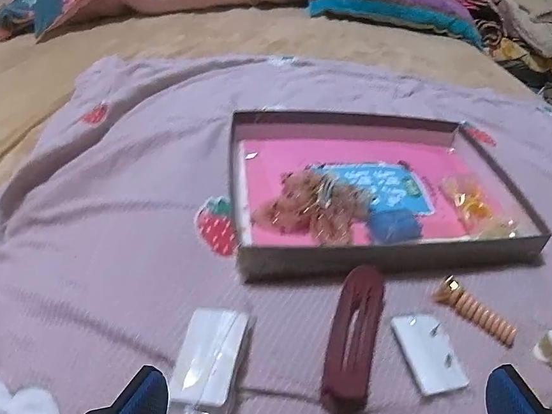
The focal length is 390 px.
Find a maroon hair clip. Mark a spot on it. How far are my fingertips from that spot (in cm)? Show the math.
Where the fingertips would meet: at (323, 367), depth ≈ 13.1 cm
Maroon hair clip: at (354, 341), depth ≈ 26.6 cm
Ahead = object depth - fingertip depth = 26.6 - 13.1 = 13.5 cm
Right of the fingertips ≈ 2.1 cm
Down from the fingertips ≈ 1.8 cm
Total distance = √(ahead² + right² + down²) = √(13.5² + 2.1² + 1.8²) = 13.8 cm
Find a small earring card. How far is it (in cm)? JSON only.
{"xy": [431, 352], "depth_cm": 26.7}
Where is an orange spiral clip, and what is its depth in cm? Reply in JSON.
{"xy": [478, 312], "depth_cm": 29.7}
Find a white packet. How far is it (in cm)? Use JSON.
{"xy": [210, 355], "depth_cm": 23.5}
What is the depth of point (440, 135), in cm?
50.3
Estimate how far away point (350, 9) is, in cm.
105.2
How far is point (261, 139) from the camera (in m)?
0.453
